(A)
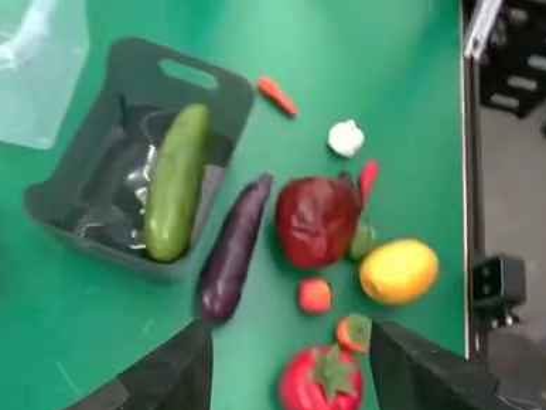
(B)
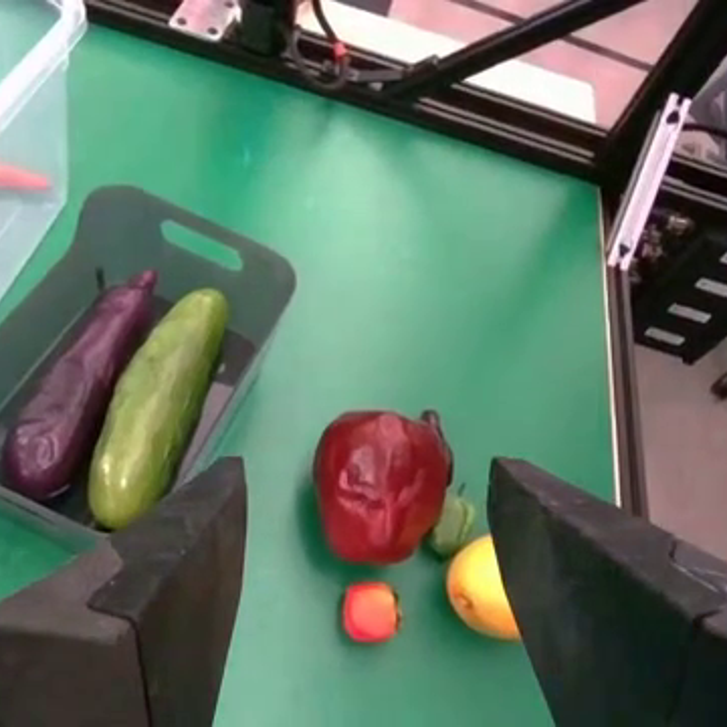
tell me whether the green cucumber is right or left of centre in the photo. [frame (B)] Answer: left
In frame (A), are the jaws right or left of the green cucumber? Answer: right
